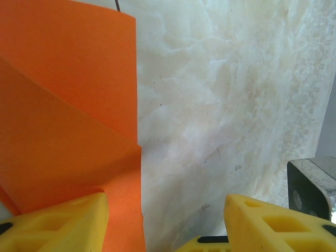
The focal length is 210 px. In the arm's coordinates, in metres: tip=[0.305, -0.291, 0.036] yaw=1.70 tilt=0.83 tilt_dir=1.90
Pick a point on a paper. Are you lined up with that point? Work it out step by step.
Paper: at (69, 105)
Where the gripper would land if lowered vertically: (137, 185)
Offset right in the image ≈ -0.029 m
Offset up in the image ≈ 0.046 m
Image right, in the arm's axes = (cos(yaw), sin(yaw)) = (cos(1.70), sin(1.70)) = (-0.129, 0.992)
Image up, in the arm's axes = (-sin(yaw), cos(yaw)) = (-0.992, -0.129)
Move = offset right · image right + offset up · image up = -0.029 · (-0.129, 0.992) + 0.046 · (-0.992, -0.129) = (-0.042, -0.035) m
New position = tip + move = (0.305, -0.291) + (-0.042, -0.035) = (0.263, -0.326) m
Length of the move = √((-0.042)² + (-0.035)²) = 0.055 m
Lined up (within 0.02 m)? 0.055 ≥ 0.02, so no
